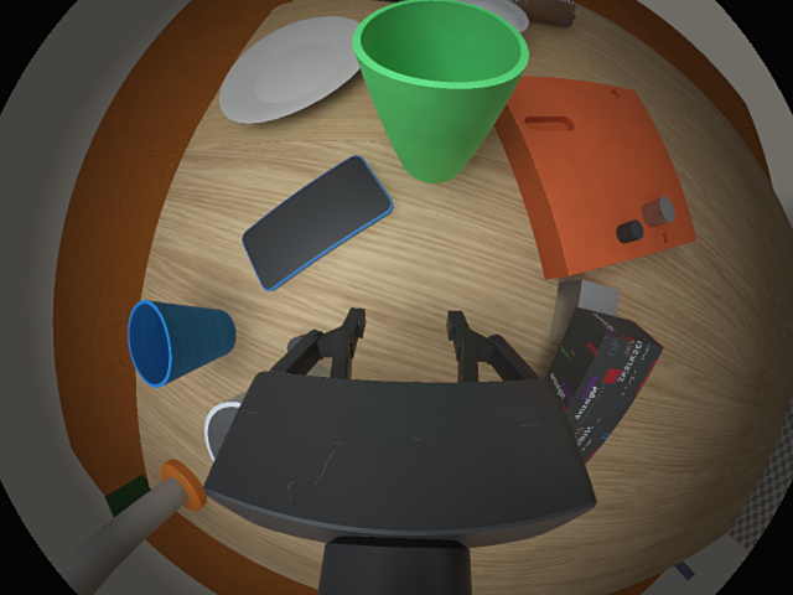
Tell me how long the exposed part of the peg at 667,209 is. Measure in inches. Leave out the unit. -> 1.0
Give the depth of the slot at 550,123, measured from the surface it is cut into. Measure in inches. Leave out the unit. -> 0.4
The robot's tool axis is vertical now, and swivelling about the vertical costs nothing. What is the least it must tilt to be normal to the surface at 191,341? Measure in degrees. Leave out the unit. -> 84
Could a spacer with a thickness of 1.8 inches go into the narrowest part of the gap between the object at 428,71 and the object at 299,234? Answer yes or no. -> no
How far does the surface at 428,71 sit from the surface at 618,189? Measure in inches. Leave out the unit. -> 7.6
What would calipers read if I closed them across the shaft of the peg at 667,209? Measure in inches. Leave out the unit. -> 0.9
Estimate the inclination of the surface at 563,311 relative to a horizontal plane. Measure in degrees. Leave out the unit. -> 90
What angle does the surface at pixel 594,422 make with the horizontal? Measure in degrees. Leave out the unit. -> 21
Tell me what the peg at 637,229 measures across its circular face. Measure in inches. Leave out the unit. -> 0.7
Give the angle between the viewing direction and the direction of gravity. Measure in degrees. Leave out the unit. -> 5
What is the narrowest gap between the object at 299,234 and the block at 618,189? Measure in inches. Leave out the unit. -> 4.7
